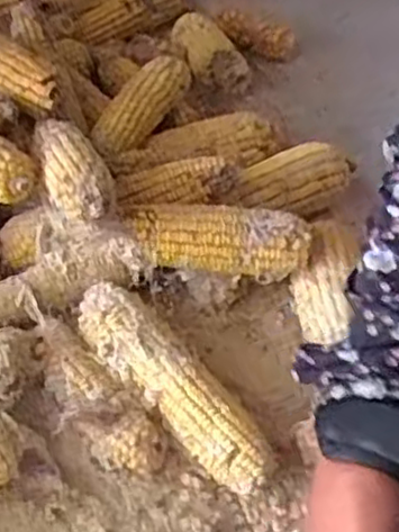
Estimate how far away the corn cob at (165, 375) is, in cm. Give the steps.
Edge pixels: (86, 291), (266, 483)
Real size ≈ 20.6 cm
Size in pixels = √((266 - 86)² + (483 - 291)²) = 263 px
Focal length ≈ 720 px
Depth = focal length × real size / size in pixels = 720 × 20.6 / 263 = 56.4 cm
